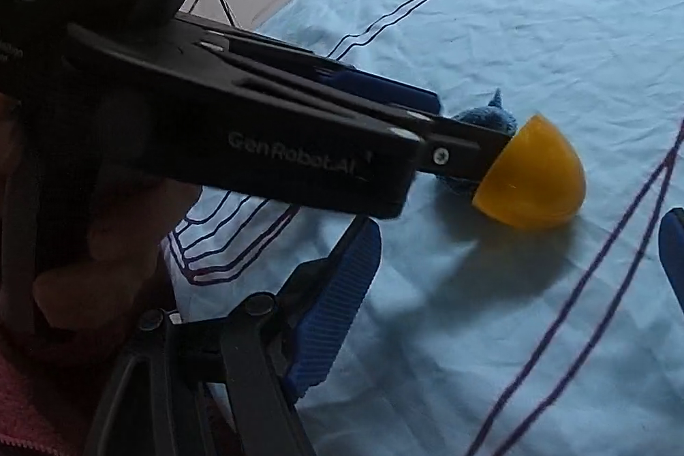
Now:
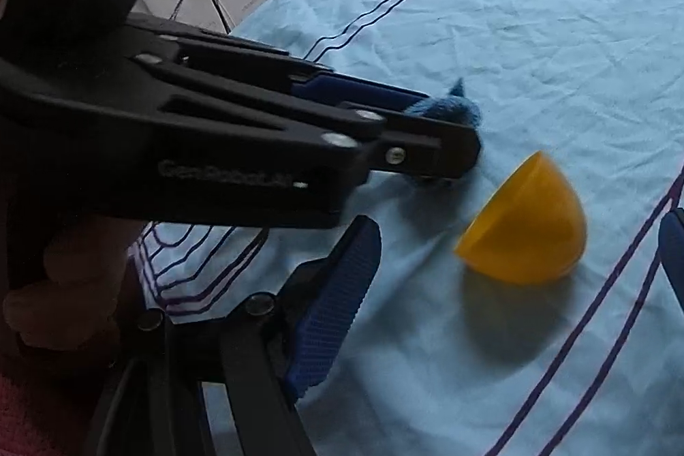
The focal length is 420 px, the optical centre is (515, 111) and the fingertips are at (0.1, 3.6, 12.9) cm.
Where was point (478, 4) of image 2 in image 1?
[491, 6]
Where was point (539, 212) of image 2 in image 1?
[543, 166]
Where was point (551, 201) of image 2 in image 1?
[554, 157]
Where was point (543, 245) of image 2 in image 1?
[548, 196]
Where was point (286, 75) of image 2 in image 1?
[315, 70]
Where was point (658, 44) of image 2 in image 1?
[653, 40]
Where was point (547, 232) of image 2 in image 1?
[552, 185]
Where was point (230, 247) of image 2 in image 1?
[261, 219]
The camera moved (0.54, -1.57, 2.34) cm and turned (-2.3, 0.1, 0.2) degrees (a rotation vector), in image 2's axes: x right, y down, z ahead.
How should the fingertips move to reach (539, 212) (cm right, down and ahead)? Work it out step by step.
Same point in image 1: (543, 166)
Lens distortion: small
With the camera's turn undone = (543, 166) rotated by (2.3, -0.1, -0.2) degrees = (542, 149)
Shift in y = 149 − 212 = -63 px
Pixels from centre = 149 − 111 = 38 px
Depth = (focal length × move down − pixels from centre × move ahead) / shift = (420 × (-1.57) − 38 × 2.34) / (-63) = (-659.4 − 88.92) / (-63) = -748.32 / (-63) = 11.9 cm
Right of the camera = (x − centre x) × depth / focal length = (539 − 515) × 11.9 / 420 = 0.7 cm
Down from the camera = (y − centre y) × depth / focal length = (212 − 111) × 11.9 / 420 = 2.9 cm
From the fingertips = (right, down, depth) − fingertips = (0.7, 2.9, 11.9) − (0.1, 3.6, 12.9) = (0.6, -0.7, -1.0) cm
Between the fingers? yes
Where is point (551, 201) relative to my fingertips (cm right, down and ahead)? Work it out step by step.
Same point in image 1: (554, 157)
Lens distortion: small
With the camera's turn undone = (554, 157) rotated by (2.3, -0.1, -0.2) degrees = (553, 140)
Shift in y = 140 − 201 = -61 px
Pixels from centre = 140 − 111 = 29 px
Depth = (focal length × move down − pixels from centre × move ahead) / shift = (420 × (-1.57) − 29 × 2.34) / (-61) = (-659.4 − 67.86) / (-61) = -727.26 / (-61) = 11.9 cm
Right of the camera = (x − centre x) × depth / focal length = (551 − 515) × 11.9 / 420 = 1.0 cm
Down from the camera = (y − centre y) × depth / focal length = (201 − 111) × 11.9 / 420 = 2.5 cm
From the fingertips = (right, down, depth) − fingertips = (1.0, 2.5, 11.9) − (0.1, 3.6, 12.9) = (0.9, -1.1, -1.0) cm
Between the fingers? maybe
